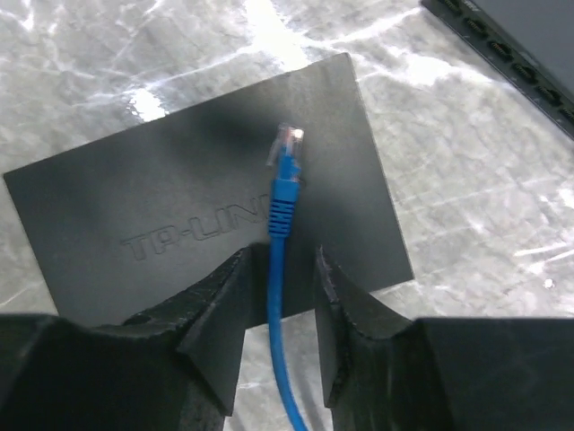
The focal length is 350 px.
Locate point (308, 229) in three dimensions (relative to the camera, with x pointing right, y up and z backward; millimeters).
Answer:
(6, -7, -151)

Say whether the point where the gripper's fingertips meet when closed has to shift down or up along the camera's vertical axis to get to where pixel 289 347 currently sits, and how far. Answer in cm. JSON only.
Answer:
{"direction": "down", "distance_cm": 5.2}

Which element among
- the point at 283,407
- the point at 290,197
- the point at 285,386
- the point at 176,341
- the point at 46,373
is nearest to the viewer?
the point at 46,373

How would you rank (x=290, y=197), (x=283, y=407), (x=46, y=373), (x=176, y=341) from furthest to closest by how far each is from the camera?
(x=283, y=407), (x=290, y=197), (x=176, y=341), (x=46, y=373)

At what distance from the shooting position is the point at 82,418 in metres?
0.040

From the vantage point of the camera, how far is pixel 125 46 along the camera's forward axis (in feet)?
0.555

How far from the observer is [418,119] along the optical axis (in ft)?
0.552

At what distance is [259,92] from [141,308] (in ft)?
0.355

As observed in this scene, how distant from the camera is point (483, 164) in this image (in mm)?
169

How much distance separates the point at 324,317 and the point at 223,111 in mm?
93

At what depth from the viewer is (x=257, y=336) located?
184 millimetres

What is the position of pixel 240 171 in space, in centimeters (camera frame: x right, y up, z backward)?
(-2.2, 1.8, -14.9)

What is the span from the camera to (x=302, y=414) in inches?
7.40

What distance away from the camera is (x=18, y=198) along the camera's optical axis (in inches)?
6.07

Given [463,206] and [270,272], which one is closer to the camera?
[270,272]

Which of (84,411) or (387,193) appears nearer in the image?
(84,411)

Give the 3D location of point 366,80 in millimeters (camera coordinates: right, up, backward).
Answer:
(34, 63, -167)

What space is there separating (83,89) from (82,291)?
0.098 metres

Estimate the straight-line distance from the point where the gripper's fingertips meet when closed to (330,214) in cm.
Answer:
2.8

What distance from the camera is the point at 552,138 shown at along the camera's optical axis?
0.547 ft

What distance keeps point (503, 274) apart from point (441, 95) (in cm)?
9.3

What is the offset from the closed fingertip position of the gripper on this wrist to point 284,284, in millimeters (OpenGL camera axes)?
(1, -12, -6)

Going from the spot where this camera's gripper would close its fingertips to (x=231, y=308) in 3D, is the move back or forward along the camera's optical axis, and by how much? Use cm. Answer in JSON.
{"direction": "back", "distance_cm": 4.3}

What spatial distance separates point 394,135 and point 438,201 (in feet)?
0.128

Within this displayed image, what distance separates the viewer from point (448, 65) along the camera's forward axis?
165 millimetres

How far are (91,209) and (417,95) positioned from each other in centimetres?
15.7

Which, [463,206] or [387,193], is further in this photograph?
[463,206]
